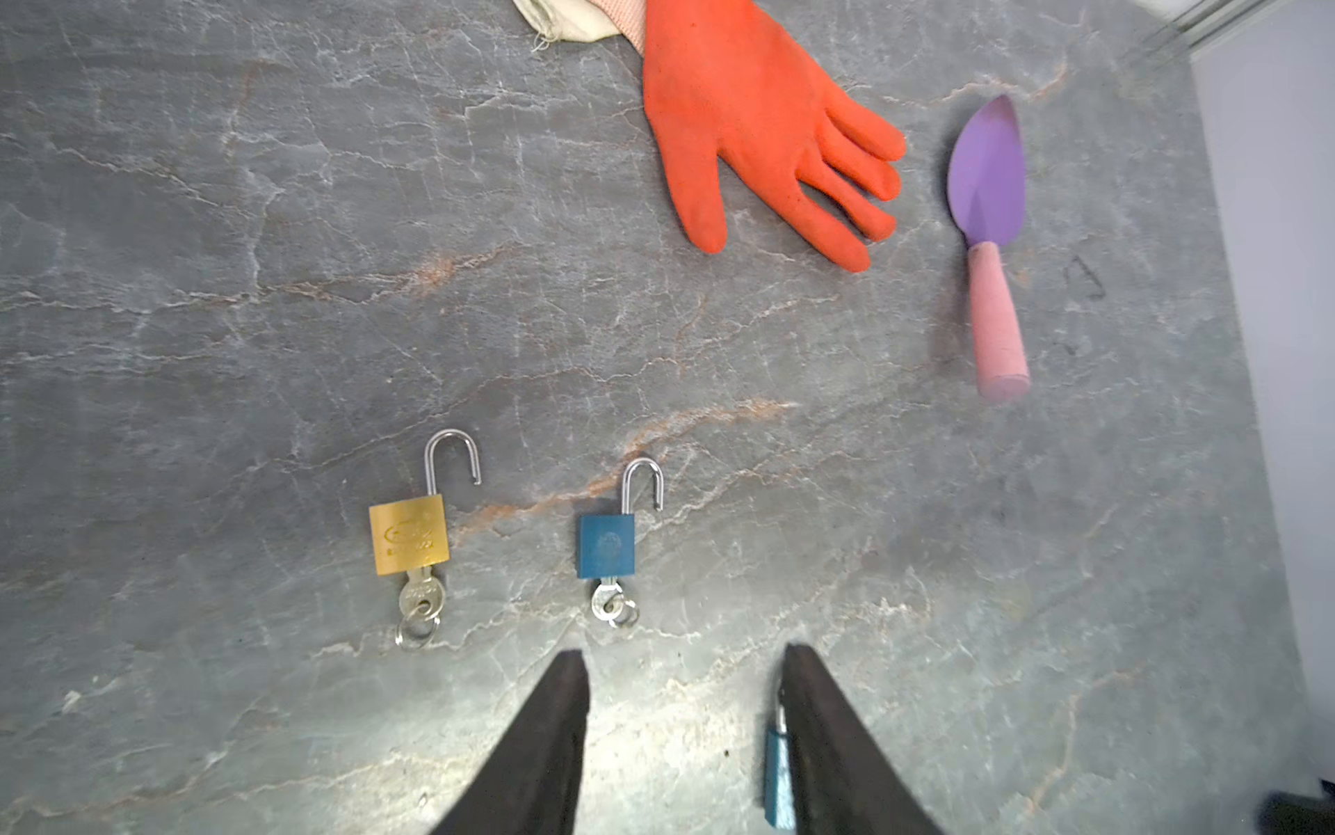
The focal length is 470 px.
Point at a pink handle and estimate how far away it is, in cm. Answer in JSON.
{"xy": [998, 346], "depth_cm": 27.4}
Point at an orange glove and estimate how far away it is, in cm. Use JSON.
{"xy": [744, 102], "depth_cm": 24.6}
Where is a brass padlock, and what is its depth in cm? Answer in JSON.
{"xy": [410, 537], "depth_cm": 17.6}
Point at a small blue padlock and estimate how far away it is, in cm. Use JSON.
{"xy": [605, 531], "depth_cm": 20.1}
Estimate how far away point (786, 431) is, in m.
0.252
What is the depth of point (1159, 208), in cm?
42.4
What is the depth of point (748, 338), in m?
0.251
